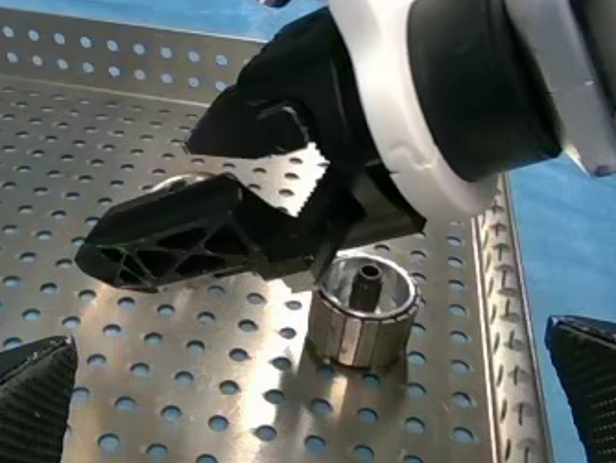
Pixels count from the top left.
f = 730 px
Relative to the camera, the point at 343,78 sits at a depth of 16.7 cm.
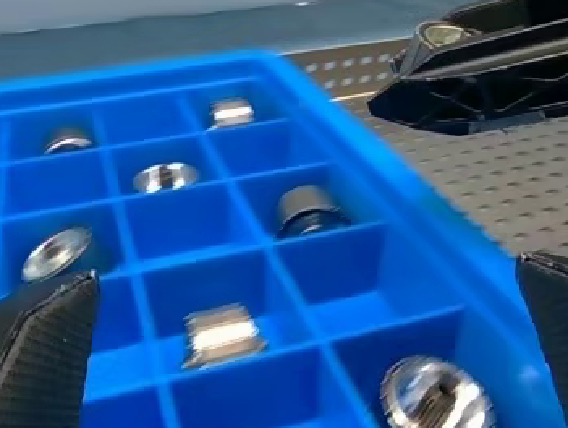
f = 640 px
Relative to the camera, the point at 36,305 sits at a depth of 8.2 cm.
